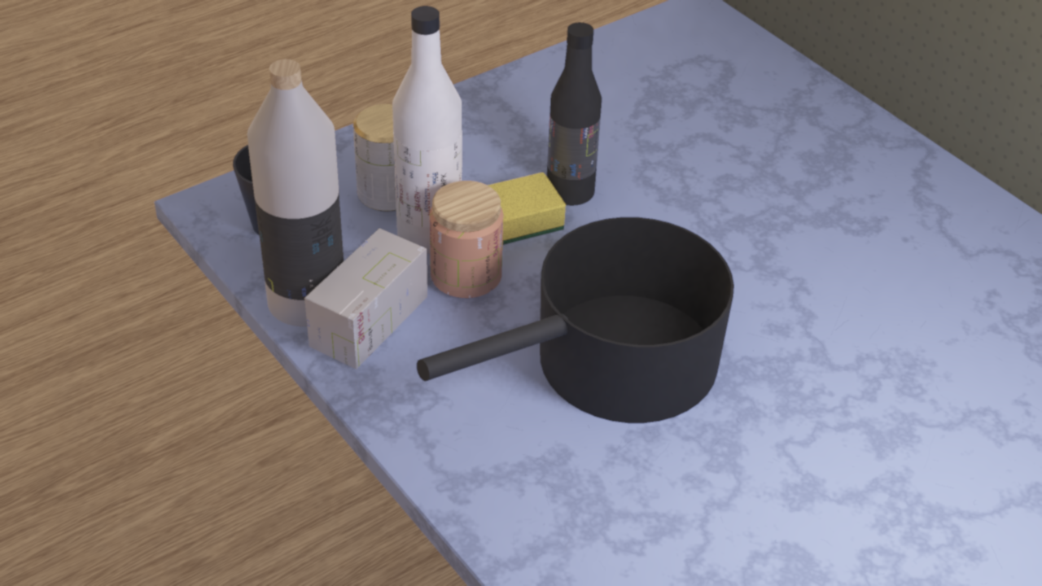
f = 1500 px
Question: What's the depth of pixel (659, 287) in this frame?
Answer: ~1.68m

Question: Can you tell if pixel (388, 21) is closer to the camera than the bottle seen at (575, 121)? Reply YES or NO.
Answer: NO

Question: Find the real distance, not the image one, between the bottle seen at (575, 121) and the pot seen at (623, 304).
Answer: ~0.22m

Question: is the camera less than 3m away from the pot seen at (623, 304)
Reply YES or NO.
Answer: YES

